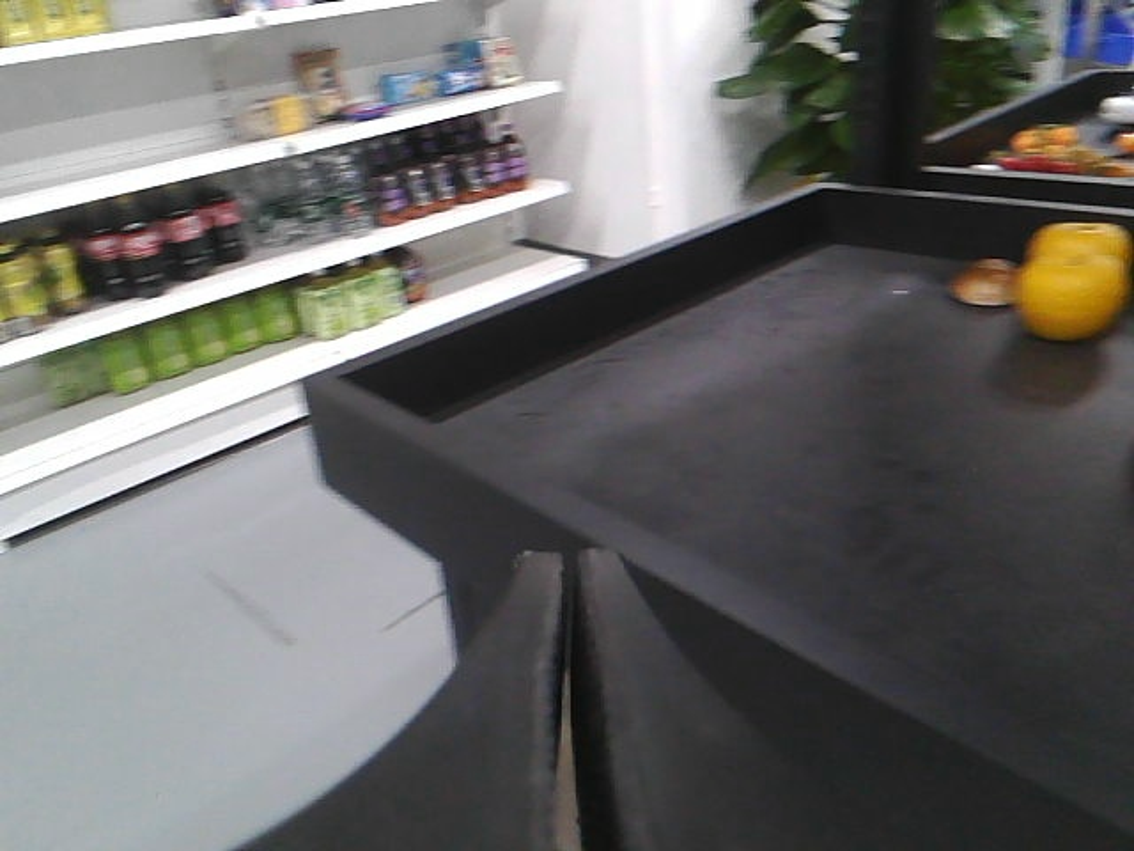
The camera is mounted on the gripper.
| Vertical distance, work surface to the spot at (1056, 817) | 6.6 cm |
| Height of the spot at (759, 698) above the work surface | 3.4 cm |
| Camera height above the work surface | 34.7 cm |
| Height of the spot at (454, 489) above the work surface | 4.9 cm |
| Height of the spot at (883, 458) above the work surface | 0.0 cm |
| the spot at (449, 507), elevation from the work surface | 3.2 cm |
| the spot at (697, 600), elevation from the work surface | 6.9 cm |
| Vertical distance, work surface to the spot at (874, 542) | 0.0 cm |
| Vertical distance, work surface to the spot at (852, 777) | 2.1 cm |
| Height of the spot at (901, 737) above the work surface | 6.0 cm |
